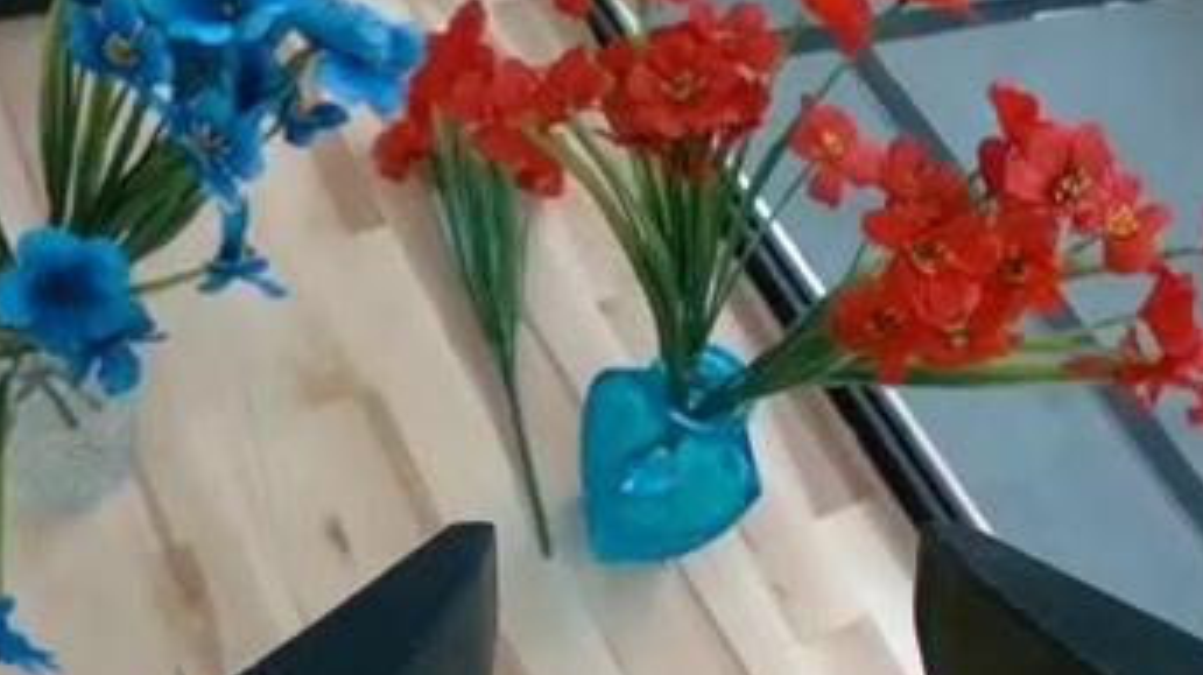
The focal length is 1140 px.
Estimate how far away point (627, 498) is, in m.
0.494
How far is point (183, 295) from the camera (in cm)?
57.5
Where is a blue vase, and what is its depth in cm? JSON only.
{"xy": [669, 466], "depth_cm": 48.2}
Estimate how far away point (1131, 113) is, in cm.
229.4
